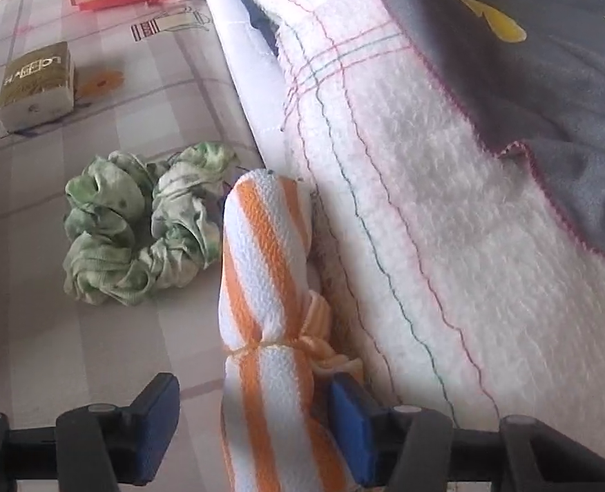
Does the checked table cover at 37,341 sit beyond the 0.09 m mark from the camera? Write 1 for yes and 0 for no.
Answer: 1
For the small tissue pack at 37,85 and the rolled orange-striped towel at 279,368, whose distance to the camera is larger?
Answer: the small tissue pack
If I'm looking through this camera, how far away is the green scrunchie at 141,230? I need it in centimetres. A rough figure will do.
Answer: 24 cm
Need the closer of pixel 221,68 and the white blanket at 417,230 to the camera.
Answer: the white blanket at 417,230
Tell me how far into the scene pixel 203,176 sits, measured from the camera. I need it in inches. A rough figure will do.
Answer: 9 in
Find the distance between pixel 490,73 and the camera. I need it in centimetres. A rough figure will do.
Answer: 28 cm
